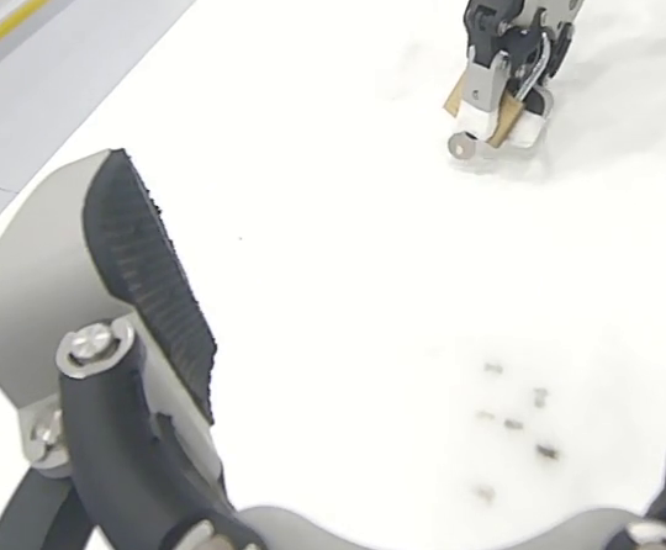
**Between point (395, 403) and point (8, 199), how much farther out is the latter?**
119.7 cm

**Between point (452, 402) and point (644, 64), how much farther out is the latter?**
8.0 cm

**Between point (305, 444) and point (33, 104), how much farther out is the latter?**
140.1 cm

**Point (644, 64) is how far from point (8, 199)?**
148.3 cm

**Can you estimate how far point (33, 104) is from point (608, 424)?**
180.2 cm

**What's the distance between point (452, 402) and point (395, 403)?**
2.8 cm

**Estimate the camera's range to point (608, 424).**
25.8 cm

